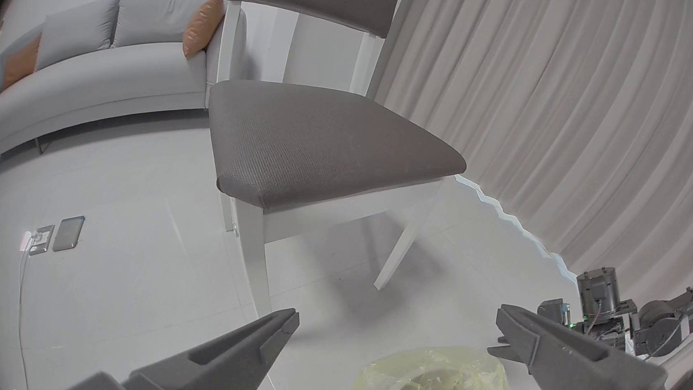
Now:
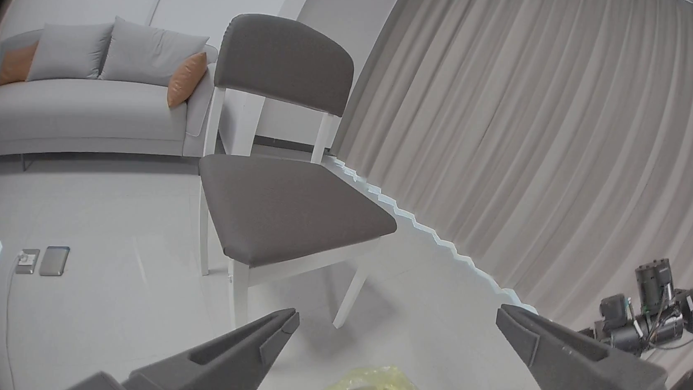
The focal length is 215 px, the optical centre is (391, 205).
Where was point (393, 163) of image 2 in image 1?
[434, 111]
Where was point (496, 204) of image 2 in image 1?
[550, 159]
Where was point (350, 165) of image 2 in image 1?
hidden
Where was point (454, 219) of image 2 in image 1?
[501, 174]
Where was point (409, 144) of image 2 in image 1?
[453, 90]
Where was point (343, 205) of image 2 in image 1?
[398, 135]
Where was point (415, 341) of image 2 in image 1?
[464, 306]
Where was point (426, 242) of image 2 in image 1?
[471, 197]
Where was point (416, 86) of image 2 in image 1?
[459, 26]
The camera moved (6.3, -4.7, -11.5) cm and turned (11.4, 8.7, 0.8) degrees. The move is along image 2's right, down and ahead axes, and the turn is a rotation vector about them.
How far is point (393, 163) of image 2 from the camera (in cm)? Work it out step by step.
Same point in image 1: (434, 111)
Lens distortion: small
Corrected for the turn = (434, 111) rotated by (-11.4, -8.7, -0.8) degrees = (398, 159)
Disparity in x = 398 - 393 = 5 px, too small to triangulate
Depth by eye ~ 192.2 cm
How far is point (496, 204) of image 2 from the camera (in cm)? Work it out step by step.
Same point in image 1: (550, 159)
Lens distortion: too large to triangulate
Depth by eye ~ 138.7 cm
